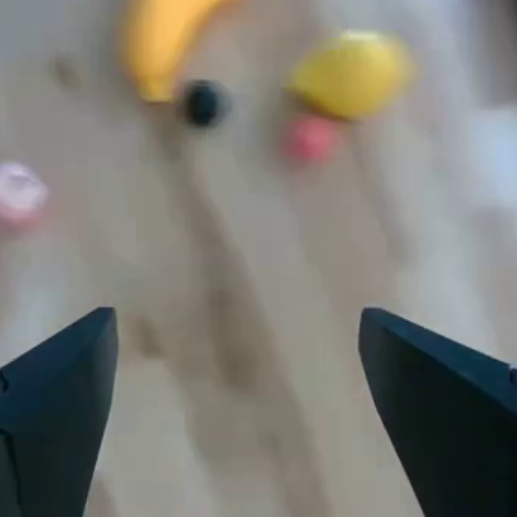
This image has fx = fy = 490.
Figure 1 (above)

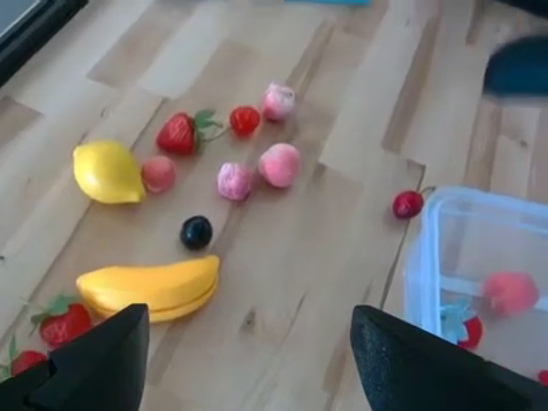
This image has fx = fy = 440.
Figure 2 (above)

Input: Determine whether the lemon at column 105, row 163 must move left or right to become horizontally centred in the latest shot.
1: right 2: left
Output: 1
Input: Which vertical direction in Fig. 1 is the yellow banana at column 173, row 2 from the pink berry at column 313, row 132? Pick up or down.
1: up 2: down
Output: 1
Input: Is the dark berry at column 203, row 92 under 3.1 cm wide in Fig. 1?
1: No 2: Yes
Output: 2
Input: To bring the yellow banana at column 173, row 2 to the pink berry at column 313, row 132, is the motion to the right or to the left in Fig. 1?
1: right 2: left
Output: 1
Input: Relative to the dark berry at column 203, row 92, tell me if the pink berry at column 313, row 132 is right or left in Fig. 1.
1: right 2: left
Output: 1
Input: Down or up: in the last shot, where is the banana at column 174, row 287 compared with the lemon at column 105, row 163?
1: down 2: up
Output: 1
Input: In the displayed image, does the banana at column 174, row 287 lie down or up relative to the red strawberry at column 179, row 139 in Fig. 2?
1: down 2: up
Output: 1
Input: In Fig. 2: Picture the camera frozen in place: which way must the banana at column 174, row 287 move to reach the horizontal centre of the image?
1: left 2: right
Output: 2
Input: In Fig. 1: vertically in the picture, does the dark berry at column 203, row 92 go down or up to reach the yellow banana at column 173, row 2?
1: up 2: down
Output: 1
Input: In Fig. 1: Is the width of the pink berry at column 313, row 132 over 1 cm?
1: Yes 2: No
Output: 1
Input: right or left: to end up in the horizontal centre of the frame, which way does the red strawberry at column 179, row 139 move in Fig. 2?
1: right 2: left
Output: 1
